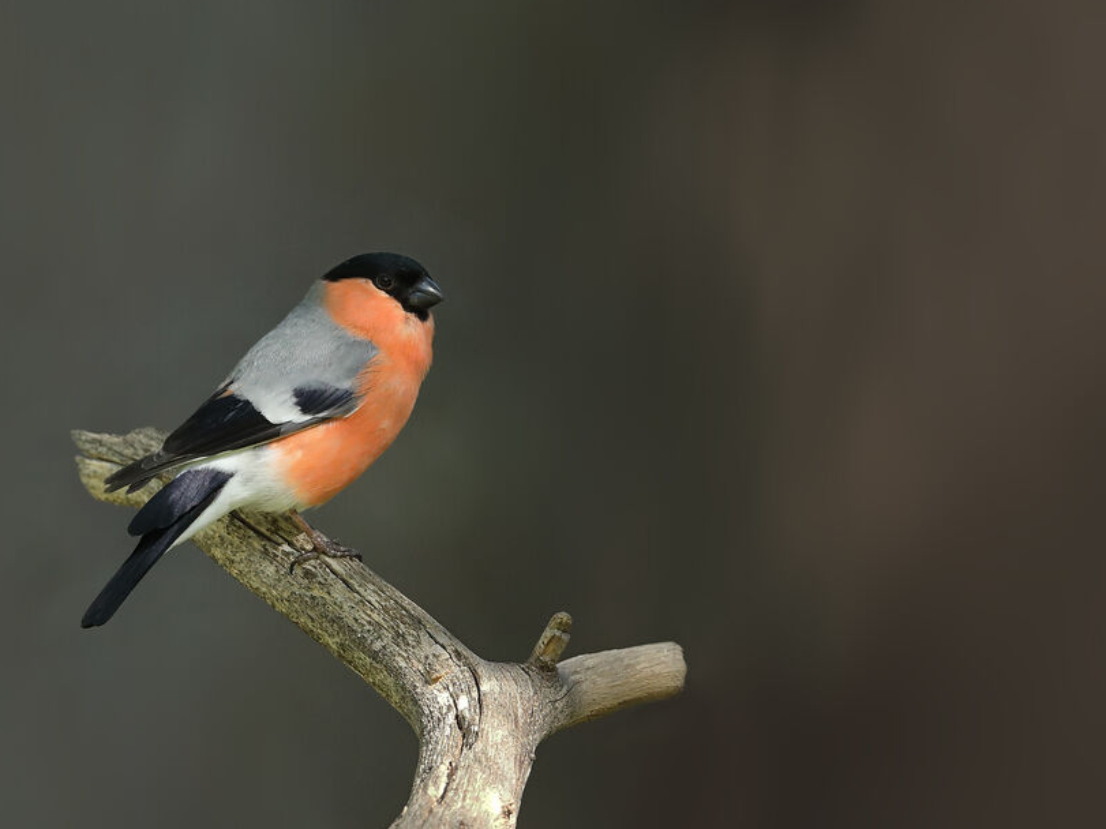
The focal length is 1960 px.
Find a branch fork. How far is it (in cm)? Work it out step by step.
Pixel: (424, 691)
Endpoints: (77, 432), (521, 788)
Apparent span = sqrt((521 - 77)^2 + (788 - 432)^2) = 569 px
True span ≈ 16.9 cm
Distance = focal length * true span / apparent span = 1960 * 16.9 / 569 = 58.2 cm
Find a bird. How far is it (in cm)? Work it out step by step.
Pixel: (289, 417)
Endpoints: (82, 618), (431, 280)
Apparent span = sqrt((431 - 82)^2 + (618 - 280)^2) = 486 px
True span ≈ 15.3 cm
Distance = focal length * true span / apparent span = 1960 * 15.3 / 486 = 61.7 cm
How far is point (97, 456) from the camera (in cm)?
69.5
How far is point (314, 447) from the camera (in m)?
0.609
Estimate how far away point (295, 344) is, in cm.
62.7
